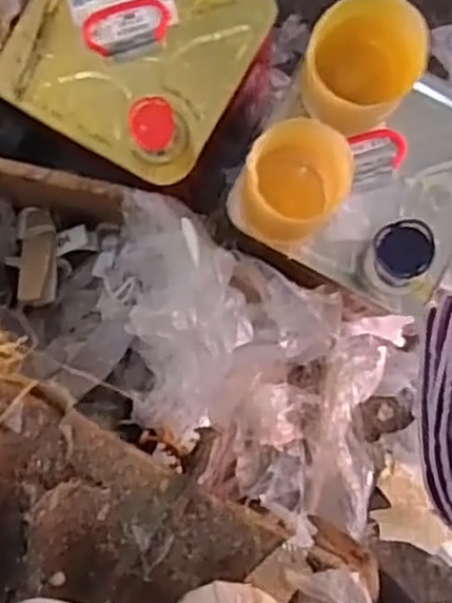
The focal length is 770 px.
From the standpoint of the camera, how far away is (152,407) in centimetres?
82.3

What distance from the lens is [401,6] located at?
701mm

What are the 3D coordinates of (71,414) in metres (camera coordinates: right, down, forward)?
(-0.097, 0.072, 0.479)

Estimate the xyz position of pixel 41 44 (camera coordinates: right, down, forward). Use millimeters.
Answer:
(-198, -273, 835)

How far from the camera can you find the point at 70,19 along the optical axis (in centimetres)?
84.1

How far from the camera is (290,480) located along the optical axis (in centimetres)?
80.3

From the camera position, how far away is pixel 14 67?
0.829 meters

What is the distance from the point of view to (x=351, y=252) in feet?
2.702

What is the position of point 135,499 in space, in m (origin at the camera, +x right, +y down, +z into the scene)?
(-0.056, 0.123, 0.472)

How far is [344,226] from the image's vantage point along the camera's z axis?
0.818 metres

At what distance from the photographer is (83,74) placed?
2.753ft

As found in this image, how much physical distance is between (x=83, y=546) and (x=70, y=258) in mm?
564

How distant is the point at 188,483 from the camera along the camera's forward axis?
0.472 m

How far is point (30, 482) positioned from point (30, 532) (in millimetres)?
34

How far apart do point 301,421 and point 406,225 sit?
0.778 ft
